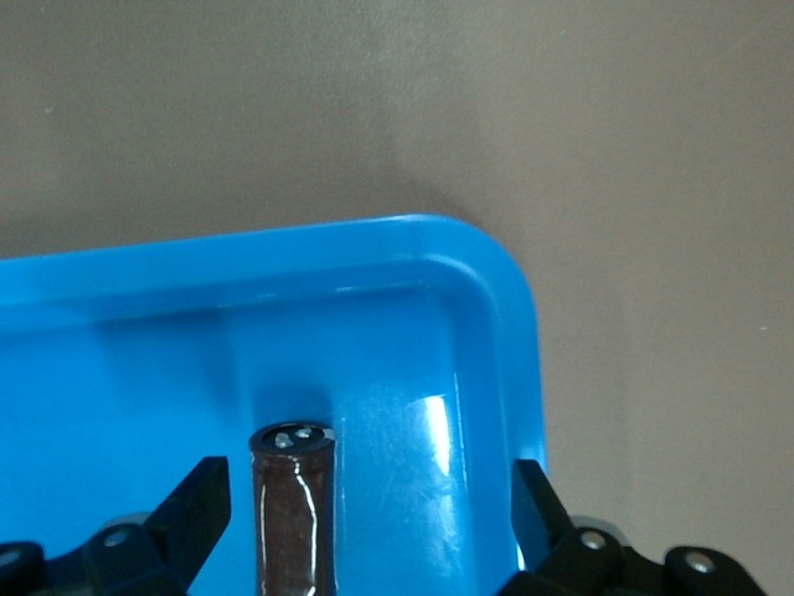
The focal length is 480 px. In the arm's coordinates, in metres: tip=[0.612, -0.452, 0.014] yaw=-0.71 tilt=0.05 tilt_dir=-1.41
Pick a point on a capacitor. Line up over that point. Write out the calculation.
Capacitor: pixel (294, 509)
Spot straight below the gripper: (372, 459)
Error right in the image ≈ -0.026 m
Error up in the image ≈ -0.007 m
Image right, in the arm's axes = (cos(yaw), sin(yaw)) = (cos(-0.71), sin(-0.71)) = (0.758, -0.652)
Image up, in the arm's axes = (-sin(yaw), cos(yaw)) = (0.652, 0.758)
Move = error right × image right + error up × image up = -0.026 × (0.758, -0.652) + (-0.007) × (0.652, 0.758) = (-0.024, 0.012) m
New position = tip + move = (0.612, -0.452) + (-0.024, 0.012) = (0.588, -0.440) m
Length of the move = √((-0.024)² + 0.012²) = 0.027 m
Lined up already (within 0.02 m)? 0.027 ≥ 0.02, so no
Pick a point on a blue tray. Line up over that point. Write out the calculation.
Blue tray: pixel (372, 230)
Spot straight below the gripper: (372, 459)
Error right in the image ≈ 0.003 m
Error up in the image ≈ 0.086 m
Image right, in the arm's axes = (cos(yaw), sin(yaw)) = (cos(-0.71), sin(-0.71)) = (0.758, -0.652)
Image up, in the arm's axes = (-sin(yaw), cos(yaw)) = (0.652, 0.758)
Move = error right × image right + error up × image up = 0.003 × (0.758, -0.652) + 0.086 × (0.652, 0.758) = (0.058, 0.063) m
New position = tip + move = (0.612, -0.452) + (0.058, 0.063) = (0.670, -0.389) m
Length of the move = √(0.058² + 0.063²) = 0.086 m
Lined up already (within 0.02 m)? 0.086 ≥ 0.02, so no
